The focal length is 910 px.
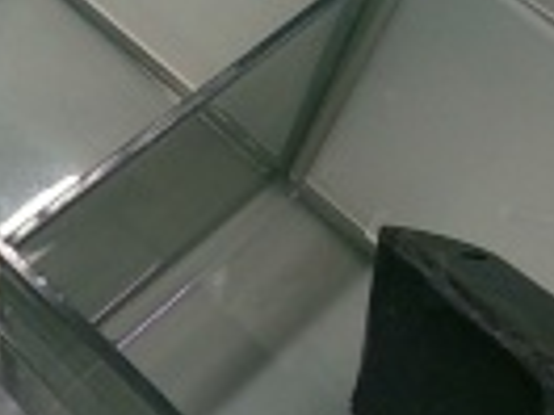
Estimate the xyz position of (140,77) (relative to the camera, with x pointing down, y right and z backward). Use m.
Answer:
(-0.018, -0.019, -0.128)

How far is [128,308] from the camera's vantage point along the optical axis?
0.110m

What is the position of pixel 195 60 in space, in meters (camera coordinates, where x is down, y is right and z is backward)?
(-0.019, -0.011, -0.122)

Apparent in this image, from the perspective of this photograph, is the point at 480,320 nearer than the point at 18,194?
Yes

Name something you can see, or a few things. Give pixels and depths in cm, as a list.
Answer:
- box wall [102,370]: 6.3 cm

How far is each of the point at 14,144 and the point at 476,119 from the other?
0.057 m

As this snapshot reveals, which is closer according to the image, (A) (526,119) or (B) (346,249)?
(A) (526,119)

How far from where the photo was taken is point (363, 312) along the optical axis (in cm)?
11.8

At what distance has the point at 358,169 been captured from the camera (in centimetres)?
11.3

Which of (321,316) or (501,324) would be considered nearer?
(501,324)

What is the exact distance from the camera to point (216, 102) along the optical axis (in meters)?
0.080

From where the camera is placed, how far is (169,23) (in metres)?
0.121

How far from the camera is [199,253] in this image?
4.55 inches

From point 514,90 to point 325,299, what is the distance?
0.037 meters

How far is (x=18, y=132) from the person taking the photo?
0.119m

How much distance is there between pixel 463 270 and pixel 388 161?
0.030 m

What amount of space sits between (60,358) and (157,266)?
4.5 cm

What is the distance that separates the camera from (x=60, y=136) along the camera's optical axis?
0.395 ft
